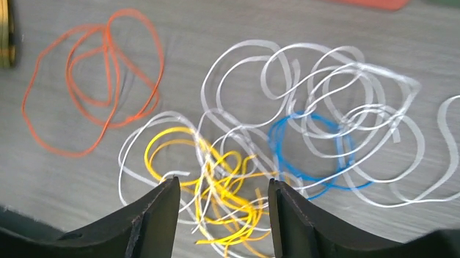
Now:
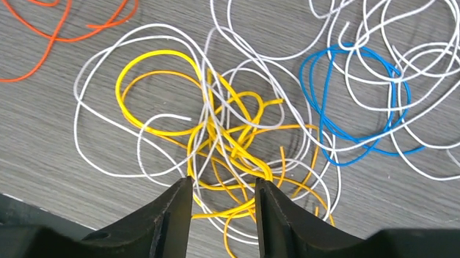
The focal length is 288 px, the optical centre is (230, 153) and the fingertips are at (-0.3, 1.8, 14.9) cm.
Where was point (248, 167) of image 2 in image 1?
[237, 206]
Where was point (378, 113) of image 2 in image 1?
[332, 158]
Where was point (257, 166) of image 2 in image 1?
[243, 204]
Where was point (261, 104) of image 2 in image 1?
[240, 160]
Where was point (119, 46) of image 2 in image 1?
[147, 127]
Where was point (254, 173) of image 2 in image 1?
[242, 209]
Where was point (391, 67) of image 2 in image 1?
[334, 125]
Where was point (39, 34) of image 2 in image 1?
[98, 123]
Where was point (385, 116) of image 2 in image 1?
[337, 160]
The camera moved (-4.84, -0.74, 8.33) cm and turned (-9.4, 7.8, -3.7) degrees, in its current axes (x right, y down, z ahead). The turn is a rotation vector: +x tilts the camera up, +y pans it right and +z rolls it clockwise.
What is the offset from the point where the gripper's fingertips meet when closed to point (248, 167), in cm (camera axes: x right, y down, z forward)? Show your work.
Match in image 1: (237, 206)
Lens distortion: small
Without the rotation = (237, 206) rotated by (9.4, -7.8, 3.7) degrees = (196, 157)
Disparity in x = 196 - 248 = -52 px
Pixels from centre = 196 - 230 = -34 px
Depth = (focal length * move right - pixels from centre * move ahead) / disparity = (288 * (-4.84) - (-34) * 8.33) / (-52) = (-1393.92 - (-283.22)) / (-52) = -1110.7 / (-52) = 21.4 cm
Right of the camera = (x - centre x) * depth / focal length = (248 - 230) * 21.4 / 288 = 1.3 cm
Down from the camera = (y - centre y) * depth / focal length = (167 - 153) * 21.4 / 288 = 1.0 cm
From the fingertips = (right, down, depth) - fingertips = (1.3, 1.0, 21.4) - (-0.3, 1.8, 14.9) = (1.6, -0.8, 6.5) cm
Would closing now pinch that exact spot? no
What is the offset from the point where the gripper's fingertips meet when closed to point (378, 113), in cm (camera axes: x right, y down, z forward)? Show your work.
Match in image 1: (332, 158)
Lens distortion: small
Without the rotation = (332, 158) rotated by (9.4, -7.8, 3.7) degrees = (291, 116)
Disparity in x = 291 - 378 = -87 px
Pixels from centre = 291 - 230 = 61 px
Depth = (focal length * move right - pixels from centre * move ahead) / disparity = (288 * (-4.84) - 61 * 8.33) / (-87) = (-1393.92 - 508.13) / (-87) = -1902.05 / (-87) = 21.9 cm
Right of the camera ≈ 11.5 cm
Down from the camera ≈ -3.1 cm
From the fingertips = (right, down, depth) - fingertips = (11.5, -3.1, 21.9) - (-0.3, 1.8, 14.9) = (11.8, -4.9, 7.0) cm
Would closing now pinch that exact spot? no
